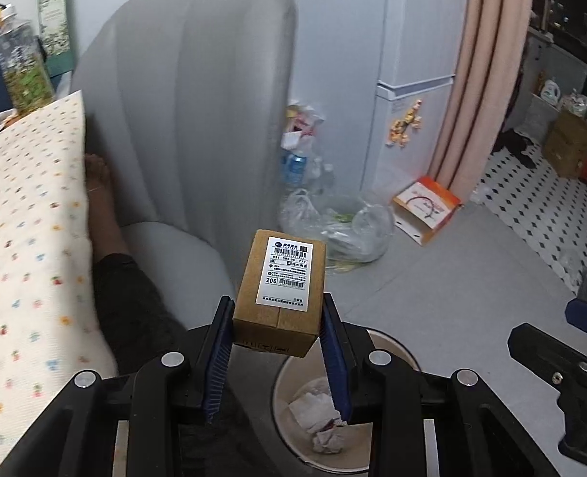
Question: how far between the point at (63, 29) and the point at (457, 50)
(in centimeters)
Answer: 126.9 centimeters.

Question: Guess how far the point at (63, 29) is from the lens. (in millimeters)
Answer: 467 millimeters.

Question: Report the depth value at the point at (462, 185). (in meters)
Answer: 1.124 meters.

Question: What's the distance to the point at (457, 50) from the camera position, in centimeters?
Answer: 79.6 centimeters.

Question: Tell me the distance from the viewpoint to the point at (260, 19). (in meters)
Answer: 0.257 meters.

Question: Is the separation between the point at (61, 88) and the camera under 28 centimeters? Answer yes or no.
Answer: No.

